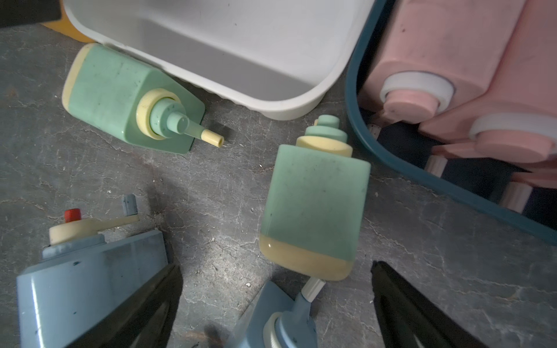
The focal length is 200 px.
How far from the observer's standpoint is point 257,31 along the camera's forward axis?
7.86 inches

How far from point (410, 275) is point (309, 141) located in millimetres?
147

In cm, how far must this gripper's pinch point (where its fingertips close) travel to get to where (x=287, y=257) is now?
1.5

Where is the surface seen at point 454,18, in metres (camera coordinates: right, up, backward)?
(0.092, 0.071, -0.099)

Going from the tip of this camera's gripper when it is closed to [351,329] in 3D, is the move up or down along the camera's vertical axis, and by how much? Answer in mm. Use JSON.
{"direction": "down", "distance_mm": 81}

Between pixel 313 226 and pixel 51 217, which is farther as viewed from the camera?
pixel 51 217

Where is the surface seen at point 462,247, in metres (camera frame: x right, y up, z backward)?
(0.155, -0.061, -0.160)

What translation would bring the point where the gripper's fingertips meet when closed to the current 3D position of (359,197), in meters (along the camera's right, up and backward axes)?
(0.045, 0.036, -0.009)

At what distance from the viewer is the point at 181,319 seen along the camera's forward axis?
196 millimetres

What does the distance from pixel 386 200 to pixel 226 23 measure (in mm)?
229

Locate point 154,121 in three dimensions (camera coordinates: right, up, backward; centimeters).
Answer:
(-8.4, 3.1, -13.6)

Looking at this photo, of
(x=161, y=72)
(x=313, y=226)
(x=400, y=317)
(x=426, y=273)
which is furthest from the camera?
(x=426, y=273)

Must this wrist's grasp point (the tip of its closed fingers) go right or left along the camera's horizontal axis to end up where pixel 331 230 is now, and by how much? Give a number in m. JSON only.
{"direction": "right", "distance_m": 0.030}

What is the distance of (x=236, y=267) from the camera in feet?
0.624

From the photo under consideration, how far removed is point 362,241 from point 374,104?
0.357 feet

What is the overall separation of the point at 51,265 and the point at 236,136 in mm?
156

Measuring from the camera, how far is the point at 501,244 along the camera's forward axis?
0.156 m

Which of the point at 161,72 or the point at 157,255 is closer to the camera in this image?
the point at 161,72

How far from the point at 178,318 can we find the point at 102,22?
27.6cm

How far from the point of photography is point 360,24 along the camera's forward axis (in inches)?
4.78

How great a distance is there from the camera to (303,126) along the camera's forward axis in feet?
0.617

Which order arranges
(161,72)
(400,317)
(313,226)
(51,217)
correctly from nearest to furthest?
(400,317) < (313,226) < (161,72) < (51,217)

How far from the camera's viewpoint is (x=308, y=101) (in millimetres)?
124

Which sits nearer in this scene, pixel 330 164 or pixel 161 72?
pixel 330 164

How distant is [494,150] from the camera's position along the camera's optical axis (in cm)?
11.1

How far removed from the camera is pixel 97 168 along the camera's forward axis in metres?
0.226

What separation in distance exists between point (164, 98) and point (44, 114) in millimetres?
236
